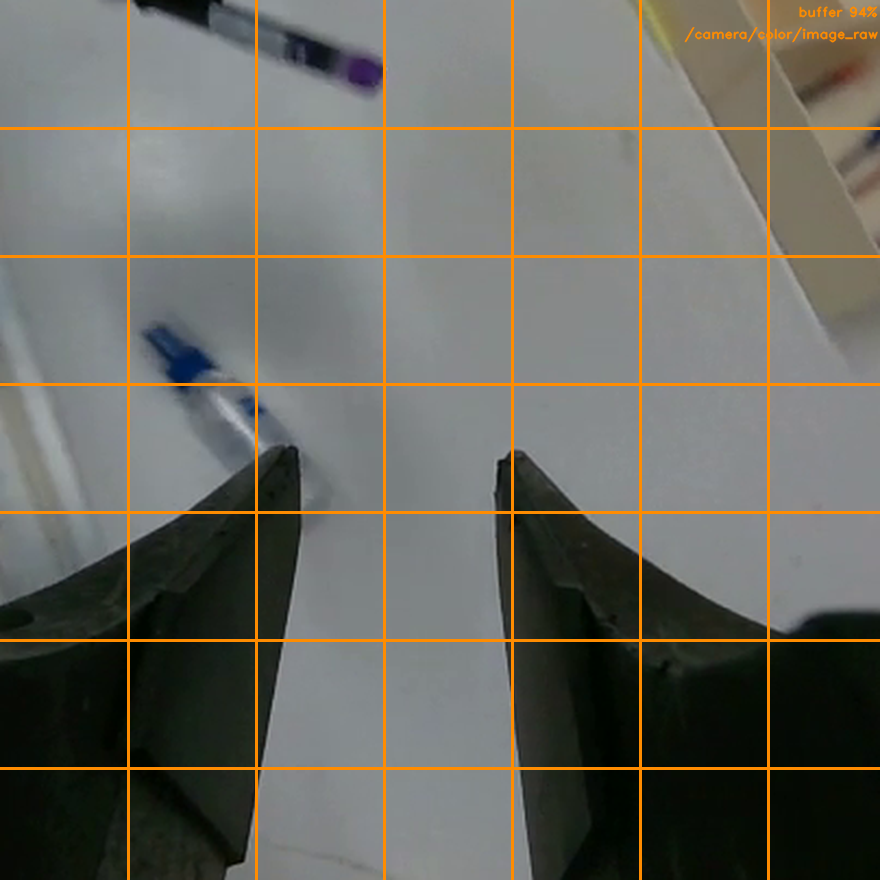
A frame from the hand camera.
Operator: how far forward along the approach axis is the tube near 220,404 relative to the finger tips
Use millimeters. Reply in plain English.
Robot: Around 182 millimetres forward.
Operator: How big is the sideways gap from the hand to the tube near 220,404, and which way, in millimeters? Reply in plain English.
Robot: Roughly 102 millimetres left.
